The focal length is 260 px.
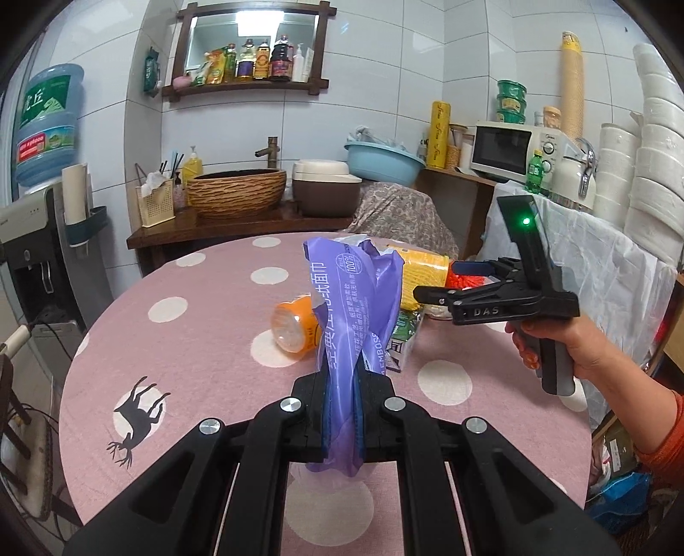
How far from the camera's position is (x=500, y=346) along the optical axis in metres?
0.326

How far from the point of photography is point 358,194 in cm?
85.4

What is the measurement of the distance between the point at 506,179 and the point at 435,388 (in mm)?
975

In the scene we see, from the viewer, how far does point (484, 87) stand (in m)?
0.869

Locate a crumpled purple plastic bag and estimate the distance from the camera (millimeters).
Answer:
(355, 308), 120 millimeters

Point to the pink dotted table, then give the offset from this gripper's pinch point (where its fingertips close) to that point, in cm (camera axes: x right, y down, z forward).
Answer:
[205, 325], offset (-18.6, 1.8, 18.9)

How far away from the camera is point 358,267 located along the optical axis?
0.134 m

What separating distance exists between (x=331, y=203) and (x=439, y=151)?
0.716m

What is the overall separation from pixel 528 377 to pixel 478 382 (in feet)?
0.278

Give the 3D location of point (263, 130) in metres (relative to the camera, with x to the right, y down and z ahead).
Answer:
(-0.364, -0.715, 1.010)

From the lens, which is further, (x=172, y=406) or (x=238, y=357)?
(x=238, y=357)

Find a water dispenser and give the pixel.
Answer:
(30, 257)

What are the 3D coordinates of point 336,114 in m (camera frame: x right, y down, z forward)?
(-0.031, -0.834, 1.078)

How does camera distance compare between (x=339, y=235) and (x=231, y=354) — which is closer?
(x=231, y=354)

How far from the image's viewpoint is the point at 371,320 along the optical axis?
126 millimetres

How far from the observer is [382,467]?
0.588 feet

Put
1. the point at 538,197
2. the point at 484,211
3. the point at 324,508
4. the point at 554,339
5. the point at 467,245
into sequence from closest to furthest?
1. the point at 324,508
2. the point at 554,339
3. the point at 538,197
4. the point at 484,211
5. the point at 467,245

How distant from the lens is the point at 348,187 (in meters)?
0.802

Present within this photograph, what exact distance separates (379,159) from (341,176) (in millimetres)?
228

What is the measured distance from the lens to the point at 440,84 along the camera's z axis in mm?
1117
